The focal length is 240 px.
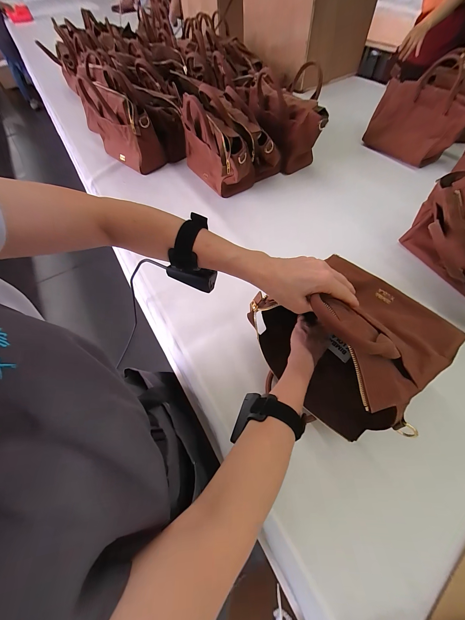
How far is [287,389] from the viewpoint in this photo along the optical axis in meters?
0.291

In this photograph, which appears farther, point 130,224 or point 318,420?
point 318,420

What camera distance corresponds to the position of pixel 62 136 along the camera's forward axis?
1.128m

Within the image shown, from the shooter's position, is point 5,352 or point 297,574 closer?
point 5,352

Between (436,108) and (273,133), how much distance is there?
0.521 m

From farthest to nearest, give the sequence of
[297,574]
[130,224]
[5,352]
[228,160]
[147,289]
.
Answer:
[228,160]
[147,289]
[297,574]
[130,224]
[5,352]

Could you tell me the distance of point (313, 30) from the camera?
1060 mm

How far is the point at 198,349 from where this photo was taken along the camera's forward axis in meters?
0.485

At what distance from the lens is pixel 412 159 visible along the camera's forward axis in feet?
2.818

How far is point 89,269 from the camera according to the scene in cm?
141.9

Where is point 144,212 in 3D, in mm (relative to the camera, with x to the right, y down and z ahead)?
(-105, -117, 285)

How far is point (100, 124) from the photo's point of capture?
2.801 feet

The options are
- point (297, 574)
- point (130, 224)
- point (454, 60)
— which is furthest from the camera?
point (454, 60)

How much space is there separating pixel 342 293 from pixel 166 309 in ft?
1.226

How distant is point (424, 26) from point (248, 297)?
6.077 ft

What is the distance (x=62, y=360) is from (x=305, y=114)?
87.1 cm

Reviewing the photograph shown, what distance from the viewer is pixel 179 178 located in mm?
847

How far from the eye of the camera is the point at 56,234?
0.811 feet

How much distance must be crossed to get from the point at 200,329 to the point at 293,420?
0.936ft

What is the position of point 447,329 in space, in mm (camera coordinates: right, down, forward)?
(311, 29, 345)

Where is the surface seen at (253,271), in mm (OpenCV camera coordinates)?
(25, -45, 283)

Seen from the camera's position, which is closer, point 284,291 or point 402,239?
point 284,291

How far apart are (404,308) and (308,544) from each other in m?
0.373
